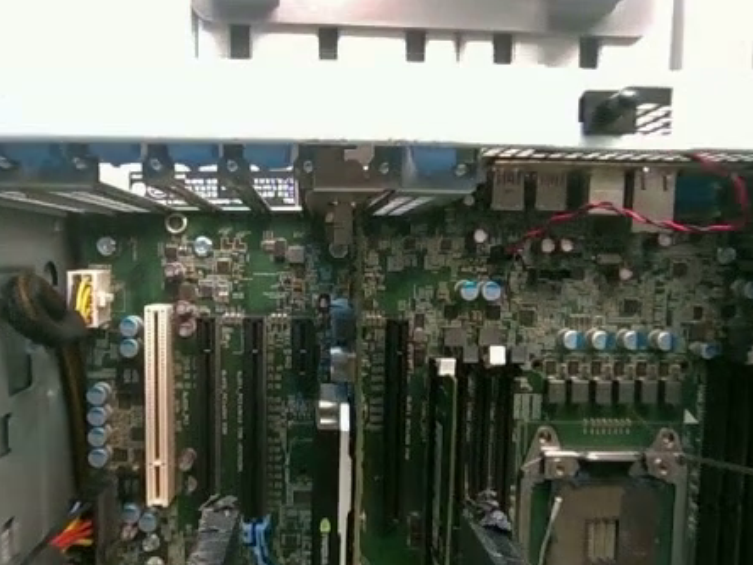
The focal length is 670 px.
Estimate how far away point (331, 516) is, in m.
0.227
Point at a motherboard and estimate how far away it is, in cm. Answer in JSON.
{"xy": [507, 345], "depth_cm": 29.4}
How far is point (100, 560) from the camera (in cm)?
27.8
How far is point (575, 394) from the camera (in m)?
0.290
